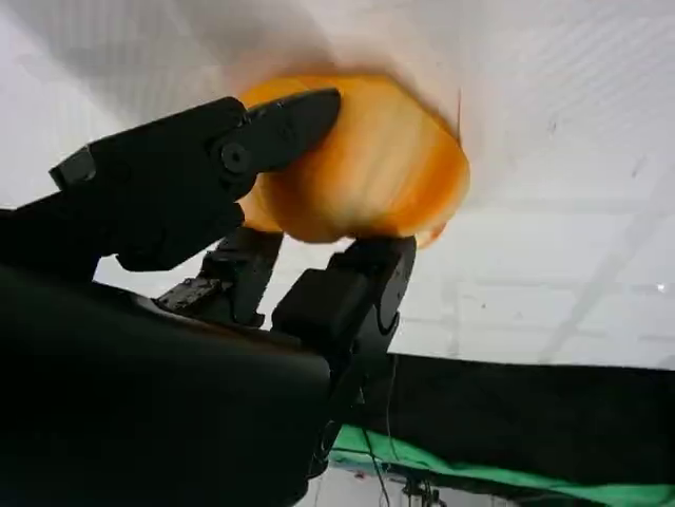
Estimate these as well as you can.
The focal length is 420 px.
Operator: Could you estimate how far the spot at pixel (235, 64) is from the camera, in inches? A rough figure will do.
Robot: 6 in
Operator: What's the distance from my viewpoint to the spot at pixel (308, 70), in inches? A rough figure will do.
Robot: 6 in
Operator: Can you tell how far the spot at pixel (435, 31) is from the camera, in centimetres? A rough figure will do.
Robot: 13 cm
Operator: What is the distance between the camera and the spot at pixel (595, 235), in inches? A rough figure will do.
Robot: 8 in
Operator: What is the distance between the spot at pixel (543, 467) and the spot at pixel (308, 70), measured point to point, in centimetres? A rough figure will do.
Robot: 66 cm
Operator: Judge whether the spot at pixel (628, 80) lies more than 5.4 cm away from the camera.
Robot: yep
